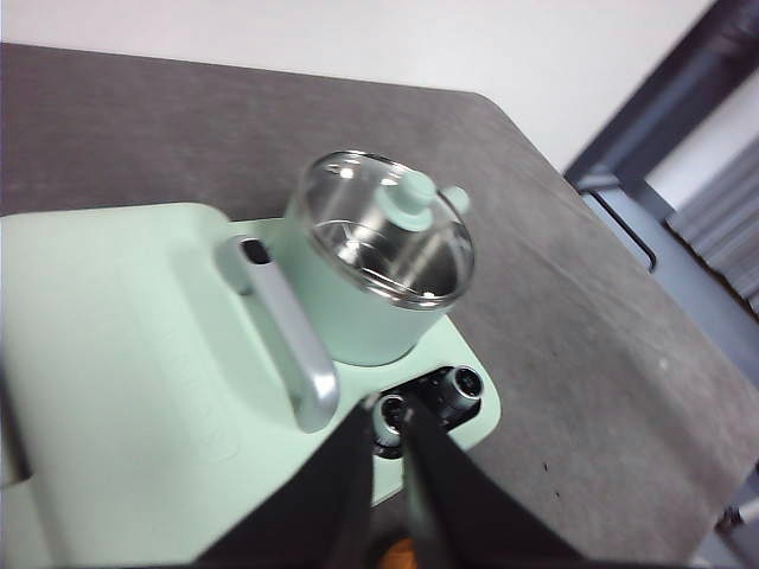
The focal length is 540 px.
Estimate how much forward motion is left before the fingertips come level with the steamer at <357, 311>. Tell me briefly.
About 24.7 centimeters along the axis.
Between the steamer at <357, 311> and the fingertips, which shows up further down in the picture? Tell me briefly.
In the picture, the fingertips appear further down.
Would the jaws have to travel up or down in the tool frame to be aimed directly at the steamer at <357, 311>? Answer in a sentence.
It's down.
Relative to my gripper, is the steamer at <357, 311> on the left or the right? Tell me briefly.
Left for the steamer at <357, 311>.
